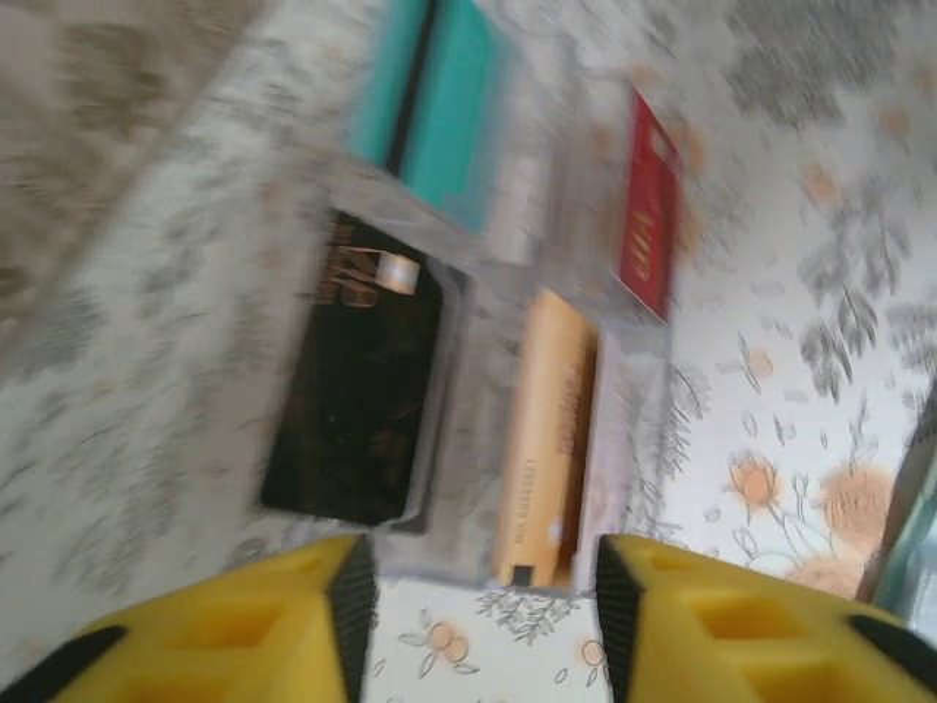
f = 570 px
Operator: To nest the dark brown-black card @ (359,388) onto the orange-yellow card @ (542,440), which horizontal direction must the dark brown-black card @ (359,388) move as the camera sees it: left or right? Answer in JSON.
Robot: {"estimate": "right"}
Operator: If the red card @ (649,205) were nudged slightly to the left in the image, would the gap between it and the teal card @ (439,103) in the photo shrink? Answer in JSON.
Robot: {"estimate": "yes"}
